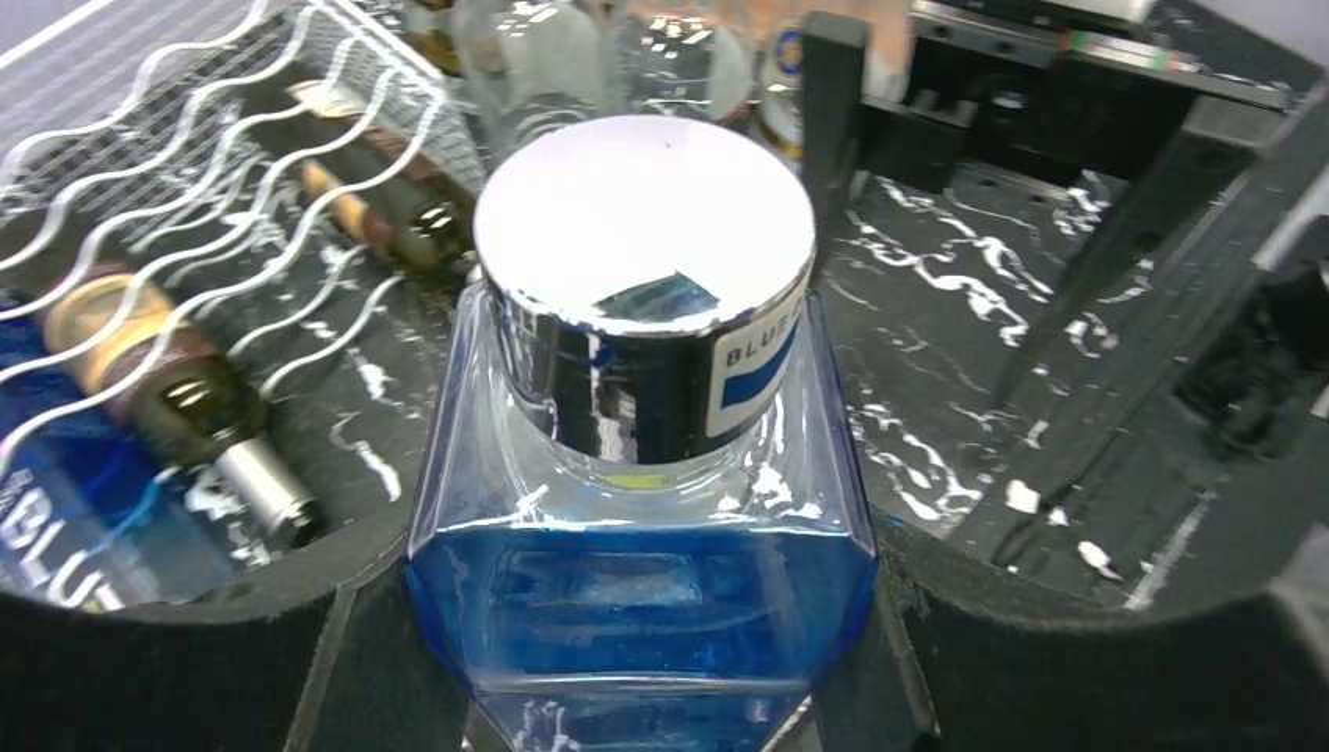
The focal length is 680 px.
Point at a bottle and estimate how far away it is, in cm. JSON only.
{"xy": [643, 549], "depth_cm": 8.2}
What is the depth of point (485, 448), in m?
0.087
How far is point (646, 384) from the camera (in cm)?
7.0
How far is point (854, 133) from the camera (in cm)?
24.4
